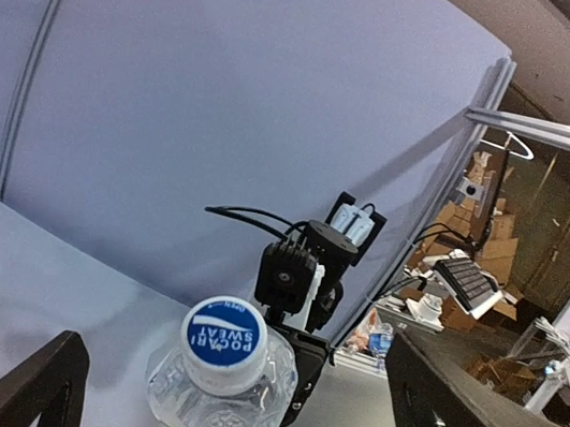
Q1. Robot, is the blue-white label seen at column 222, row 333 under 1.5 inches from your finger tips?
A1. yes

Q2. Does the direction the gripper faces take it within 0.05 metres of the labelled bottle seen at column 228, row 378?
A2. yes

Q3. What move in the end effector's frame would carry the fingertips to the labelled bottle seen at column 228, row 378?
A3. left by 0.1 inches / down by 0.8 inches / forward by 0.3 inches

